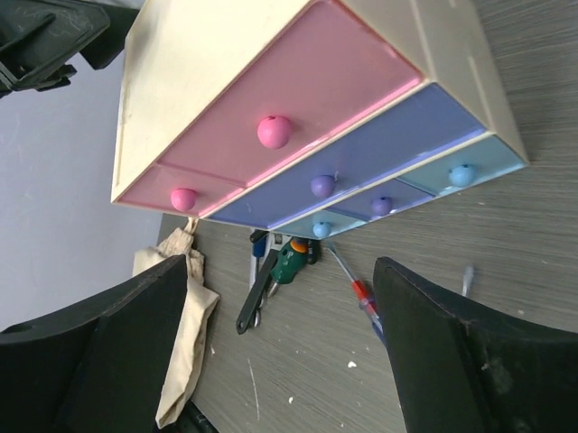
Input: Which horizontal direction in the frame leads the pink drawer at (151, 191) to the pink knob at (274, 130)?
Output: Right.
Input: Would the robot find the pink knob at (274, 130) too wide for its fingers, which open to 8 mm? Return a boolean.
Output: True
